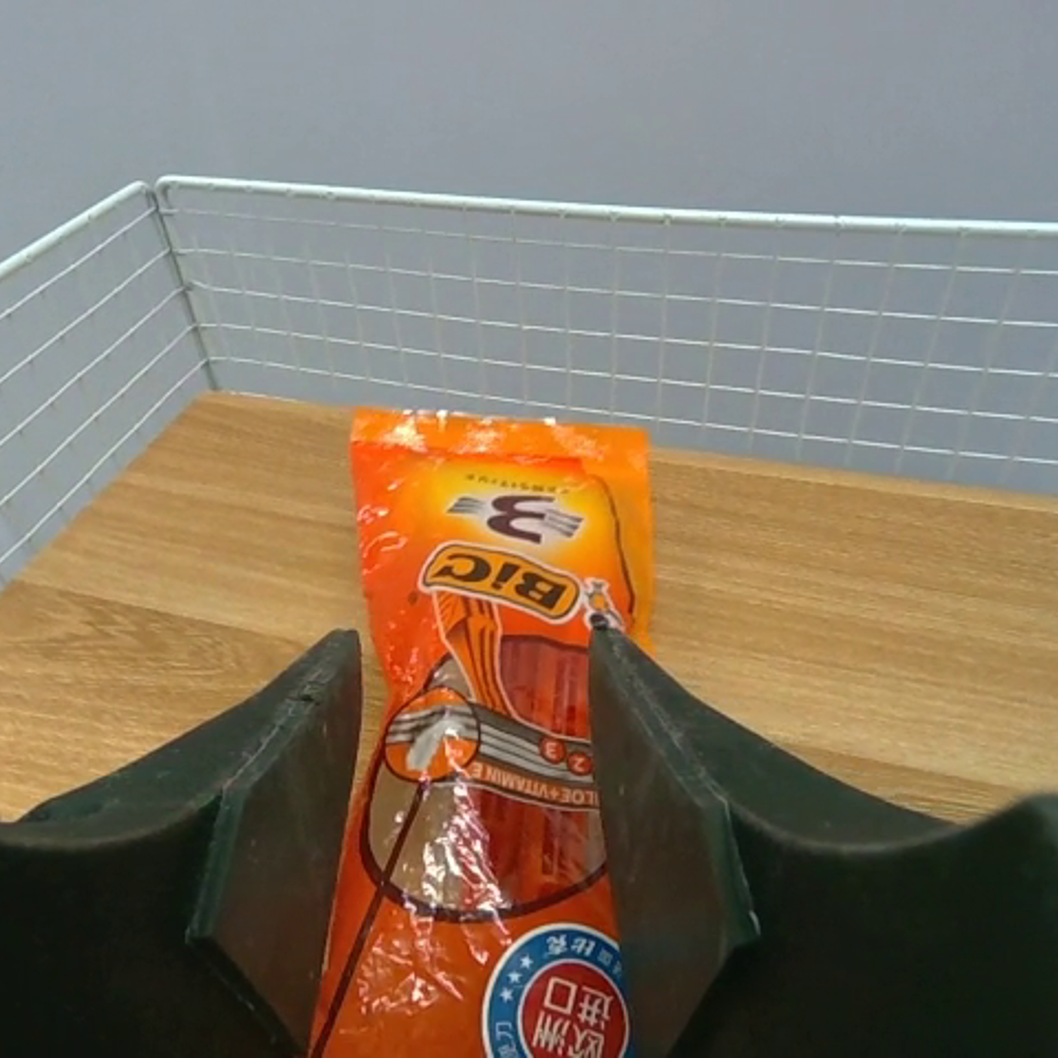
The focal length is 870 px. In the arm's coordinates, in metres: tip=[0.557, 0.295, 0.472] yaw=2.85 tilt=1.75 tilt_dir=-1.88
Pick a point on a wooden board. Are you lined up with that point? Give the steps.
Wooden board: pixel (957, 649)
Spot straight below the gripper: (479, 692)
Gap right in the picture ≈ 0.105 m
Gap up in the picture ≈ 0.029 m
Picture right, in the arm's axes = (cos(yaw), sin(yaw)) = (cos(2.85), sin(2.85)) = (-0.958, 0.287)
Picture up, in the arm's axes = (-sin(yaw), cos(yaw)) = (-0.287, -0.958)
Move = gap right × picture right + gap up × picture up = 0.105 × (-0.958, 0.287) + 0.029 × (-0.287, -0.958) = (-0.109, 0.002) m
Goal = tip + move = (0.557, 0.295) + (-0.109, 0.002) = (0.448, 0.297) m
Distance to move = √((-0.109)² + 0.002²) = 0.109 m
Lined up (within 0.02 m)? 0.109 ≥ 0.02, so no
